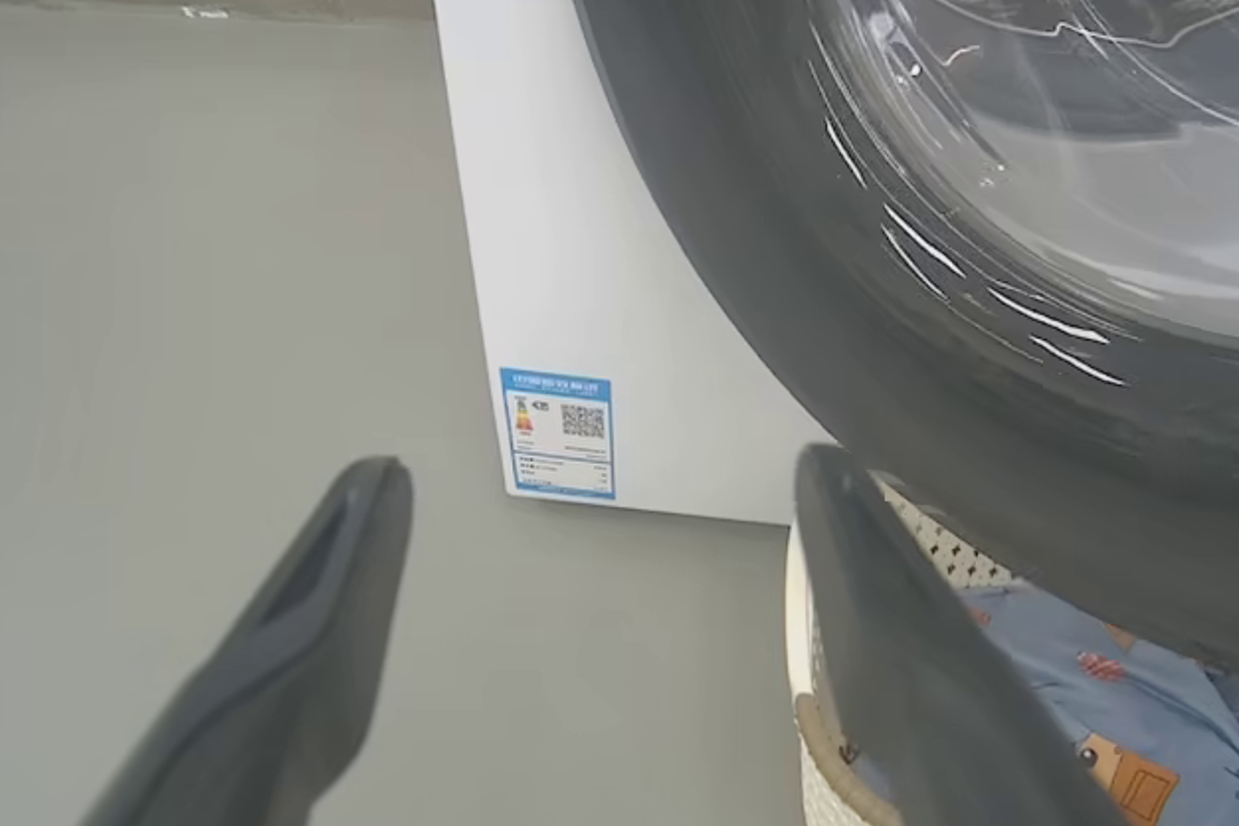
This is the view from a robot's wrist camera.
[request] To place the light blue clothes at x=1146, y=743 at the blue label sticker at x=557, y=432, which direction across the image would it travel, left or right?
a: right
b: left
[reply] b: left
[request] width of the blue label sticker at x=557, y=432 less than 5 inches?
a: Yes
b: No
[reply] a: Yes
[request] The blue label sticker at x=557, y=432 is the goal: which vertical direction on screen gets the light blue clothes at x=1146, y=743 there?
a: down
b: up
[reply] b: up
